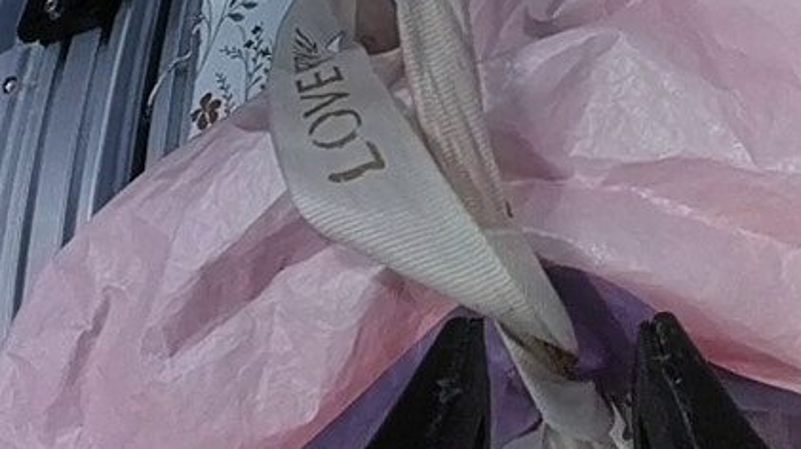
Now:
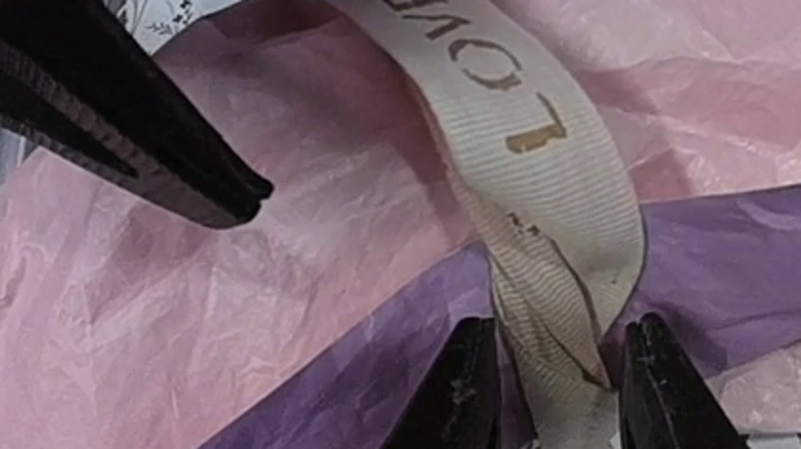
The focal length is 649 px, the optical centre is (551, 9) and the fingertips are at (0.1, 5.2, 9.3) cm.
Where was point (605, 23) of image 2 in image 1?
[642, 115]
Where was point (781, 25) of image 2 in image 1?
out of view
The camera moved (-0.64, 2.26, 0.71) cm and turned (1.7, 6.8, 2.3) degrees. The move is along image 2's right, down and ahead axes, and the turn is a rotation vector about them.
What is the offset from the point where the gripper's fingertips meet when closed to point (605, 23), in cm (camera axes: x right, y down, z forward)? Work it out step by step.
Match in image 1: (642, 115)
Lens distortion: small
Corrected for the turn = (642, 115) rotated by (-1.7, -6.8, -2.3) degrees = (569, 132)
Shift in y = 132 - 23 = 109 px
Pixels from centre = 132 - 9 = 123 px
Depth = (focal length · move down - pixels from centre · move ahead) / shift = (649 · 2.26 - 123 · 0.71) / 109 = (1466.74 - 87.33) / 109 = 1379.41 / 109 = 12.7 cm
Right of the camera = (x - centre x) · depth / focal length = (605 - 551) · 12.7 / 649 = 1.1 cm
Down from the camera = (y - centre y) · depth / focal length = (23 - 9) · 12.7 / 649 = 0.3 cm
From the fingertips = (right, down, depth) - fingertips = (1.1, 0.3, 12.7) - (0.1, 5.2, 9.3) = (1.0, -4.9, 3.4) cm
Would closing now pinch that exact spot? no
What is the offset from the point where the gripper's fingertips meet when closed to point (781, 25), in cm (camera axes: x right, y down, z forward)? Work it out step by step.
Match in image 1: out of view, so can't triangulate
Estimated depth ≈ 11.8 cm
Right of the camera ≈ 4.4 cm
Down from the camera ≈ 0.3 cm
From the fingertips = (right, down, depth) - fingertips = (4.4, 0.3, 11.8) - (0.1, 5.2, 9.3) = (4.3, -4.9, 2.5) cm
Would closing now pinch that exact spot? no
